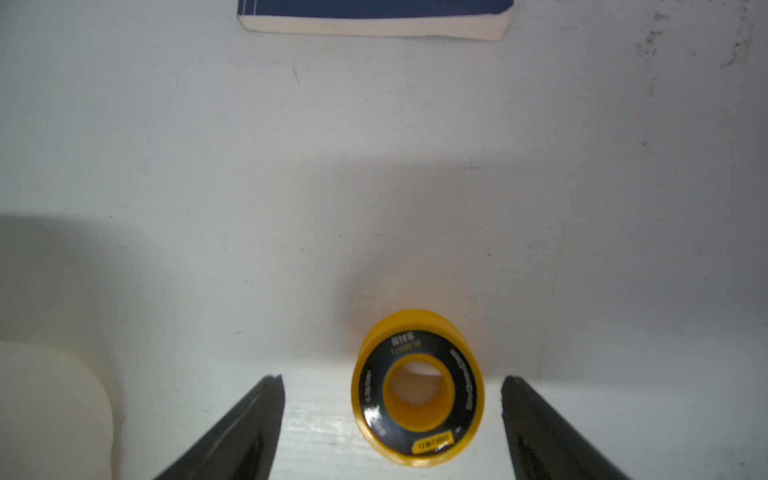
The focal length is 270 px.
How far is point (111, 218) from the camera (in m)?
0.139
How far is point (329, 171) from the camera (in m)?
0.134
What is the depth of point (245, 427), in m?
0.075
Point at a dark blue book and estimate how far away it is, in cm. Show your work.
Pixel: (470, 19)
Endpoints: (239, 20), (510, 20)
Size in pixels = 510 − 239 = 271 px
Real size ≈ 13.1 cm
Depth = focal length × real size / size in pixels = 270 × 13.1 / 271 = 13.1 cm
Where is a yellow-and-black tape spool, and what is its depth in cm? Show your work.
Pixel: (420, 435)
Endpoints: (351, 388), (483, 388)
Size in pixels = 483 − 351 = 132 px
Real size ≈ 5.4 cm
Depth = focal length × real size / size in pixels = 270 × 5.4 / 132 = 11.0 cm
